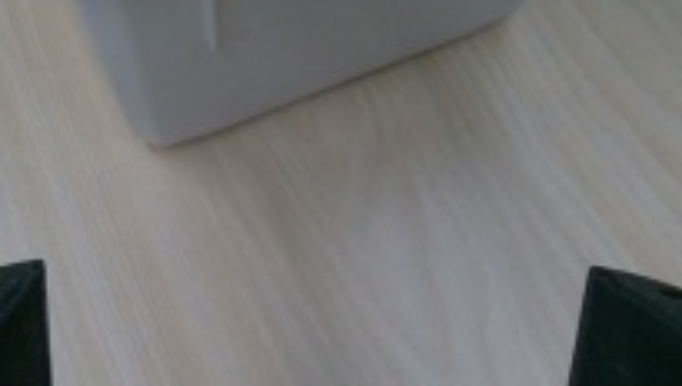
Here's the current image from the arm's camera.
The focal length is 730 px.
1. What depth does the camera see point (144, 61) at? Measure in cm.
19 centimetres
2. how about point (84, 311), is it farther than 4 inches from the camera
Yes
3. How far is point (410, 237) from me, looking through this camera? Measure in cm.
26 centimetres
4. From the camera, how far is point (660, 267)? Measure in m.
0.27 metres
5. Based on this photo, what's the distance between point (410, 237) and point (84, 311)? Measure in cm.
12 centimetres
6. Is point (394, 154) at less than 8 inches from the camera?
No
